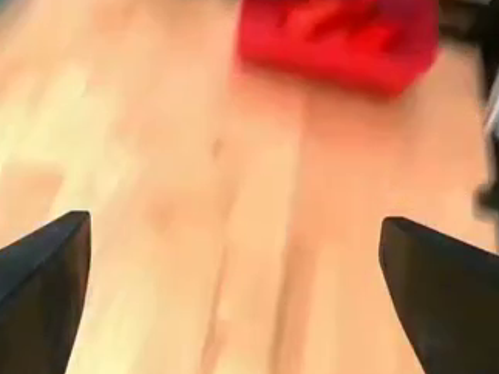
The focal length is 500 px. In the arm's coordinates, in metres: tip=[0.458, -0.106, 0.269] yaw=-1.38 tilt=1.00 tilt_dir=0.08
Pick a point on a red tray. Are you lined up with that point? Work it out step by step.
Red tray: pixel (337, 23)
Where the gripper would land if it went straight down: below the image
Gap right in the image ≈ 0.168 m
Gap up in the image ≈ 0.358 m
Image right, in the arm's axes = (cos(yaw), sin(yaw)) = (cos(-1.38), sin(-1.38)) = (0.190, -0.982)
Image up, in the arm's axes = (-sin(yaw), cos(yaw)) = (0.982, 0.190)
Move = gap right * image right + gap up * image up = 0.168 * (0.190, -0.982) + 0.358 * (0.982, 0.190) = (0.383, -0.097) m
Target = tip + move = (0.458, -0.106) + (0.383, -0.097) = (0.841, -0.203) m
Length of the move = sqrt(0.383^2 + (-0.097)^2) = 0.395 m
Lined up (within 0.02 m)? 0.395 >= 0.02, so no
